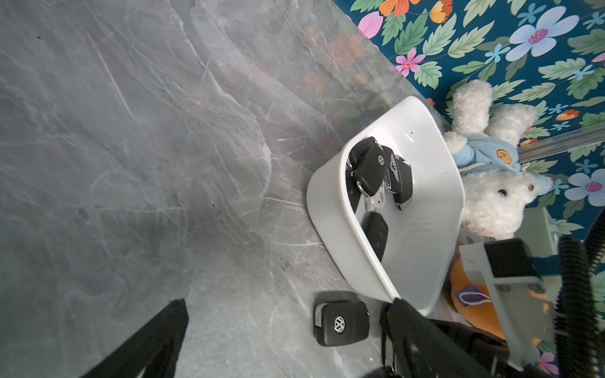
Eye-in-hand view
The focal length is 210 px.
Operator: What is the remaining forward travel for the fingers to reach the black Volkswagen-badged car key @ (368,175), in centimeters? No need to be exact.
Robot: Approx. 16 cm.
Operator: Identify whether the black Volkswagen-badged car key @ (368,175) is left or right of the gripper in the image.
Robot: Right.
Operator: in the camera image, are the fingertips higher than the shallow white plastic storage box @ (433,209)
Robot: No.
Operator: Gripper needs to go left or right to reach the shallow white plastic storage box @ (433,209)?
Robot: Right.
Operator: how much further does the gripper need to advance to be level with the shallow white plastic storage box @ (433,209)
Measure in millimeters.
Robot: Approx. 207 mm.
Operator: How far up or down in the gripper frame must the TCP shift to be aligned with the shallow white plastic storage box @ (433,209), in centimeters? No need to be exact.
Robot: Down 8 cm.
